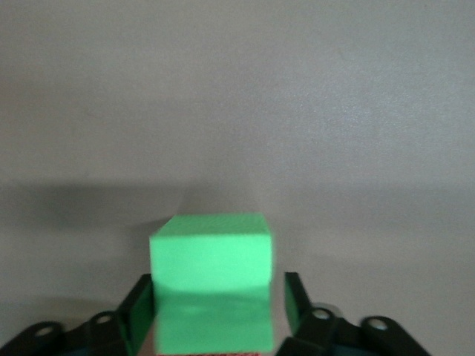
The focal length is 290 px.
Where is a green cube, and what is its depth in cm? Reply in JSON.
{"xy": [211, 259], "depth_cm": 14.2}
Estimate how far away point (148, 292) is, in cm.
13.9
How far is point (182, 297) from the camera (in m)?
0.143
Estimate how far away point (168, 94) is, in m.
0.191
